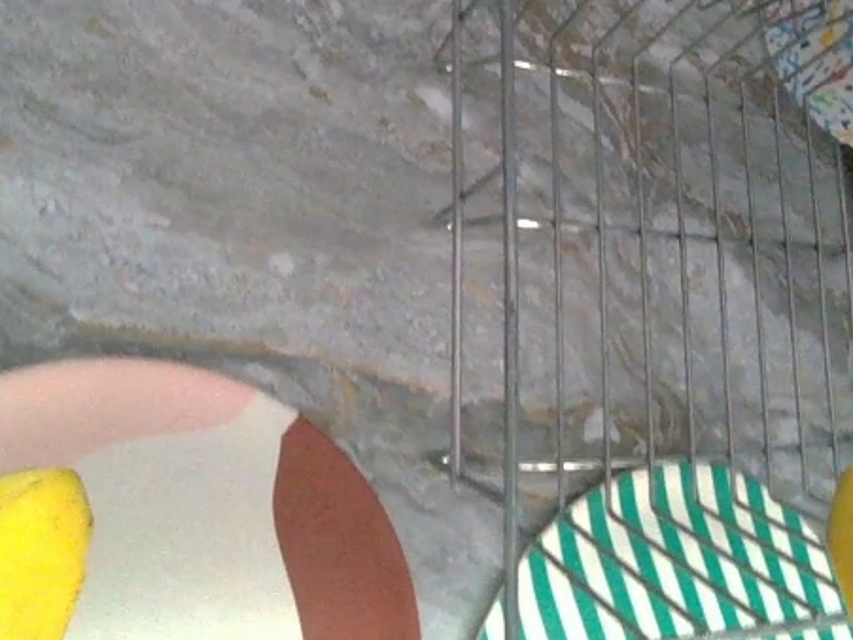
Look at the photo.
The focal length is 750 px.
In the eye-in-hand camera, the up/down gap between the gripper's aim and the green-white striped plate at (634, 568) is 238 millimeters down.
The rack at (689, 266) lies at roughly 419 millimeters from the camera.
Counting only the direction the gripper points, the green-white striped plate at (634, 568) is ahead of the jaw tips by 190 millimeters.
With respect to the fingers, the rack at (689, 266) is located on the right.
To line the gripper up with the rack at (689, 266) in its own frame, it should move 131 millimeters right and 127 millimeters down.
